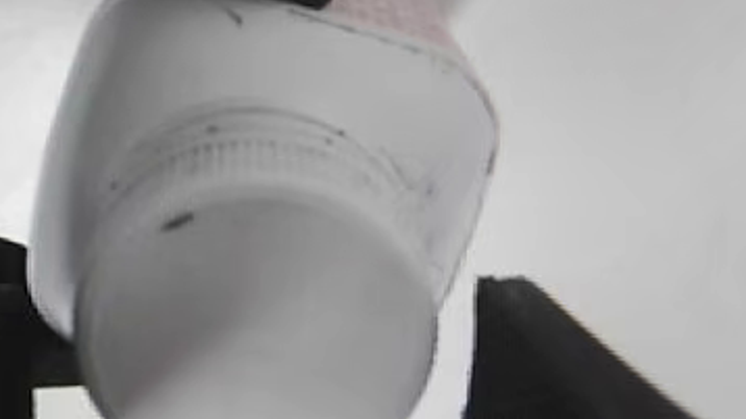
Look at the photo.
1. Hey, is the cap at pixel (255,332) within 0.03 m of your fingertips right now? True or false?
true
